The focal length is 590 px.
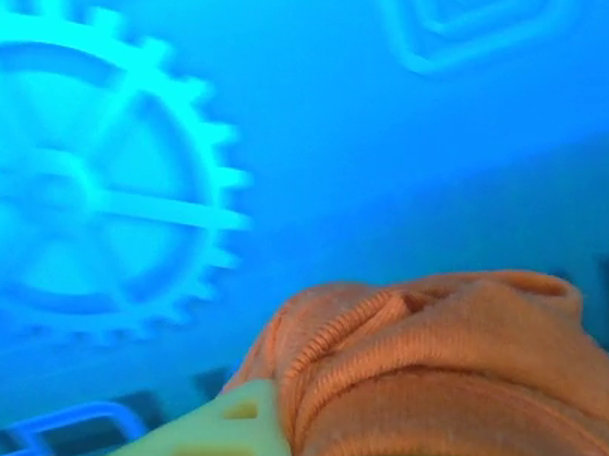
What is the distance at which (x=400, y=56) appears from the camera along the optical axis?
15.05 inches

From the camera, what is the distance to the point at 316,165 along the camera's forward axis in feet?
1.383

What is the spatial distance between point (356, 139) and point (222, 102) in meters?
0.097

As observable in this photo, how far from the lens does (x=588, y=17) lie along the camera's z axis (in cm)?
36.6

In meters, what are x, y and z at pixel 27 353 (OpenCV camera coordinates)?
(-0.242, 0.110, 0.513)

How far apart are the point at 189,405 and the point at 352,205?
0.246 m

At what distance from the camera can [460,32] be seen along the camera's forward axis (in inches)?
14.70

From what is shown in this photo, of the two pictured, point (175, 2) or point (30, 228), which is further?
point (30, 228)

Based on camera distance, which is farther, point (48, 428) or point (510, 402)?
point (48, 428)

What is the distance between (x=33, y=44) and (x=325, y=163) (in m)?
0.216

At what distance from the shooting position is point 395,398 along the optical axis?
76 mm

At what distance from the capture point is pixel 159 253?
0.461 metres

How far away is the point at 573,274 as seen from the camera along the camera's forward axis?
457 millimetres

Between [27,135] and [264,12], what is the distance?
0.637 ft

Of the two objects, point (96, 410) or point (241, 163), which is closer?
point (241, 163)

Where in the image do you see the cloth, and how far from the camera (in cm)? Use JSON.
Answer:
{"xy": [461, 356], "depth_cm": 7.8}

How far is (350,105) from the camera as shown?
400 mm

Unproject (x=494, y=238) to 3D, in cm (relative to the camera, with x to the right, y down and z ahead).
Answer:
(14.3, 0.7, 44.5)
